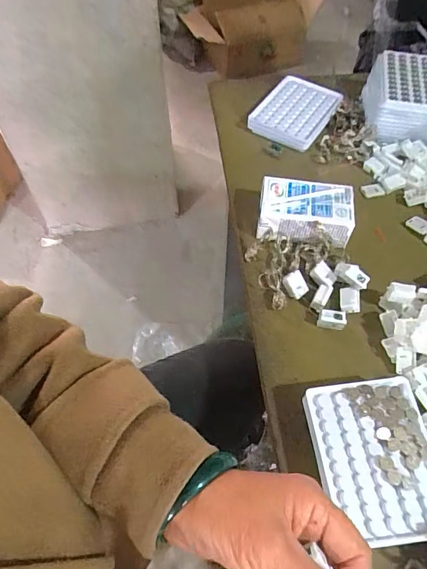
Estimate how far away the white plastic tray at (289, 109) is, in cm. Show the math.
Opposite edges: (263, 98), (325, 127)
Physical size ≈ 9.8 cm
Size in pixels = √((325 − 263)² + (127 − 98)²) = 68 px
Focal length ≈ 410 px
Distance = focal length × physical size / size in pixels = 410 × 9.8 / 68 = 59.1 cm
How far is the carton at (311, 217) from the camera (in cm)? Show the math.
Opposite edges: (259, 207), (355, 218)
Physical size ≈ 11.3 cm
Size in pixels = √((355 − 259)² + (218 − 207)²) = 97 px
Distance = focal length × physical size / size in pixels = 410 × 11.3 / 97 = 47.8 cm
